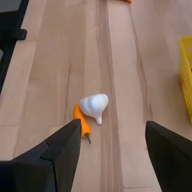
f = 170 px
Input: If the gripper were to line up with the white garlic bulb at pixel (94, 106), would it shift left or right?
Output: left
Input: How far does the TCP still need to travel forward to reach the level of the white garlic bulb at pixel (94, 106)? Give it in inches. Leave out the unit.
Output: 4.0
